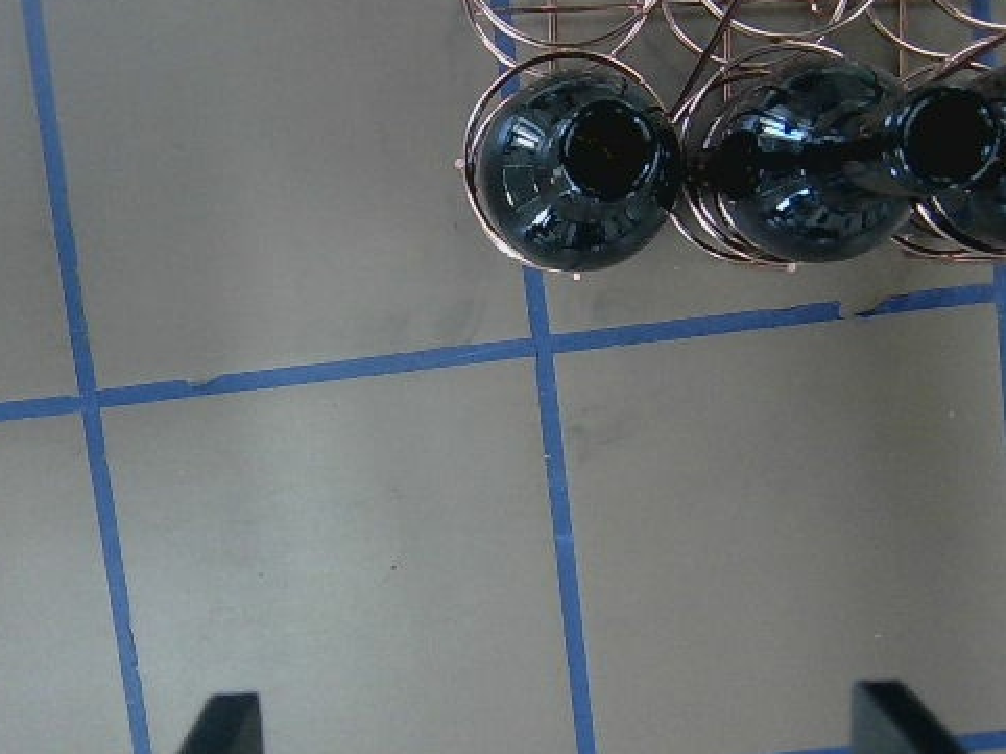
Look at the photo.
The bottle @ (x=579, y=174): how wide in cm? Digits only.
7.3
